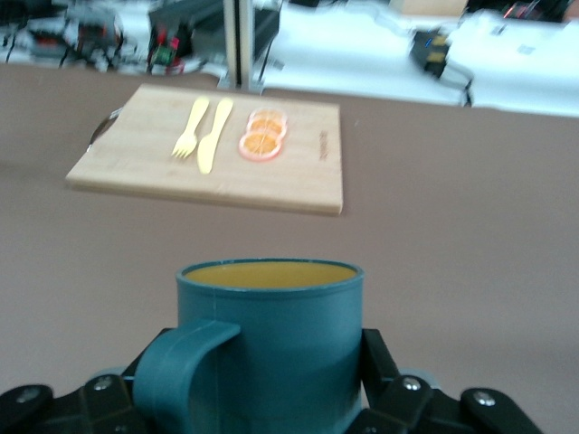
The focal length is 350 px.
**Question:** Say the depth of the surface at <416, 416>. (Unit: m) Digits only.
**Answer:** 0.093

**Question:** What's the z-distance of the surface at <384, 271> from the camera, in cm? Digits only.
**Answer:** 36.5

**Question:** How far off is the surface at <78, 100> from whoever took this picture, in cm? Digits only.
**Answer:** 56.2

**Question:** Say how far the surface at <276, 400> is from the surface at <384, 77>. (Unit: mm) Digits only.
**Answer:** 750

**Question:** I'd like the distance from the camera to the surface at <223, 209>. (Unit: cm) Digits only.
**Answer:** 41.2

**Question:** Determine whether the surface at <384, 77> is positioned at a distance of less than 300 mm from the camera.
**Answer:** No

